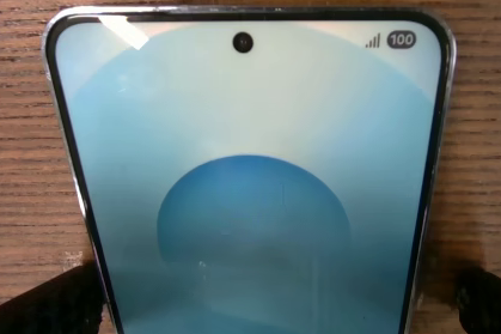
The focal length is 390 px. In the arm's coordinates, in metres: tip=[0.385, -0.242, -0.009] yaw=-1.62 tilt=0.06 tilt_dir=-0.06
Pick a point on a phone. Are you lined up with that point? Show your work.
Phone: pixel (266, 199)
Where the gripper would land: (285, 289)
Error right in the image: about -0.004 m
Error up in the image: about 0.028 m
Image right, in the arm's axes = (cos(yaw), sin(yaw)) = (cos(-1.62), sin(-1.62)) = (-0.049, -0.999)
Image up, in the arm's axes = (-sin(yaw), cos(yaw)) = (0.999, -0.049)
Move = error right * image right + error up * image up = -0.004 * (-0.049, -0.999) + 0.028 * (0.999, -0.049) = (0.028, 0.003) m
Target = tip + move = (0.385, -0.242) + (0.028, 0.003) = (0.413, -0.239) m
Length of the move = sqrt(0.028^2 + 0.003^2) = 0.028 m
Lined up (within 0.02 m)? 0.028 >= 0.02, so no
